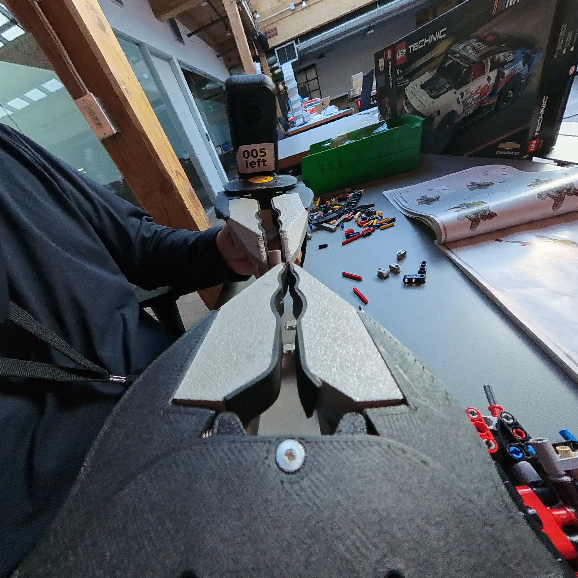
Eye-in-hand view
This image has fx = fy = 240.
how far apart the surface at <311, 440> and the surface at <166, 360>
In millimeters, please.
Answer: Estimated: 49 mm.
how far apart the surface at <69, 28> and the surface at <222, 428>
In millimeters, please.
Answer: Estimated: 1247 mm.
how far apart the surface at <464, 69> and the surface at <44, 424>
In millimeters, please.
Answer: Estimated: 856 mm.
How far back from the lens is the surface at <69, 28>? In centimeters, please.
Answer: The depth is 73.4 cm.
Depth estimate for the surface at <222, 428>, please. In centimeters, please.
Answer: Looks like 5.8 cm.
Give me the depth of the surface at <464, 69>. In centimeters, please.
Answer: Roughly 49.3 cm from the viewpoint.
